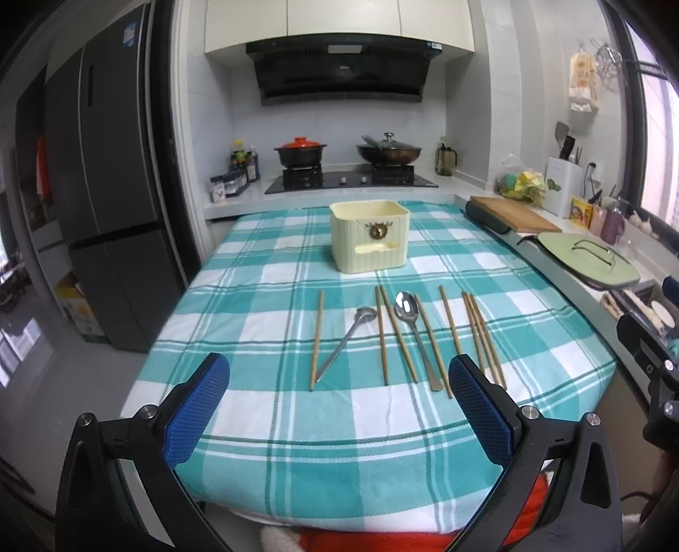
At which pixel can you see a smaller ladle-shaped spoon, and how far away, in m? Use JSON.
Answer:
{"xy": [350, 336], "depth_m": 0.401}

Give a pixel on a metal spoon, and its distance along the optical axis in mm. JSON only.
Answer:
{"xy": [411, 322], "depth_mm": 419}

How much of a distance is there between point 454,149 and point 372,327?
1.317 m

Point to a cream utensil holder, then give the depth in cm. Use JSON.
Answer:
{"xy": [368, 241], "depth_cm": 52.9}

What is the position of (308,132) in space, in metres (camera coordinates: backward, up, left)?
(-1.294, 0.834, 0.163)

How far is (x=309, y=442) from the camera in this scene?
0.253 meters

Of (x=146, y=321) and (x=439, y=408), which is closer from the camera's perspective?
(x=439, y=408)

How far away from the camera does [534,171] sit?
2.587ft

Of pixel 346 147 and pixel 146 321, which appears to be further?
pixel 346 147

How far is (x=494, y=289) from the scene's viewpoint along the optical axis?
0.486 metres

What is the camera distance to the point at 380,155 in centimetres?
105.1

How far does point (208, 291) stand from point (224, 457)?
14.88 inches

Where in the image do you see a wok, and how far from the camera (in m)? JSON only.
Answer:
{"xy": [388, 152], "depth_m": 1.024}

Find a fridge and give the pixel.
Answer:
[114, 203]

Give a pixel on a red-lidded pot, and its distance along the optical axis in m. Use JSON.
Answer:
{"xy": [300, 152], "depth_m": 1.054}

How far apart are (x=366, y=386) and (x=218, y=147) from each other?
1.213 meters

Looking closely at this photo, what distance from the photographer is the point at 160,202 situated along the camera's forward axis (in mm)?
824

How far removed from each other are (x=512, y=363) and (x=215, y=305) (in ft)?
1.765

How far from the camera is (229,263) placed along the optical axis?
0.629 m

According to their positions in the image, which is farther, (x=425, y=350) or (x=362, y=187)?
(x=362, y=187)

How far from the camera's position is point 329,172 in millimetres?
1354

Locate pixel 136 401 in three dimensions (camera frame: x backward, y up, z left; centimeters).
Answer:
(-27.5, -17.9, 30.0)

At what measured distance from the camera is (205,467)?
0.212 metres
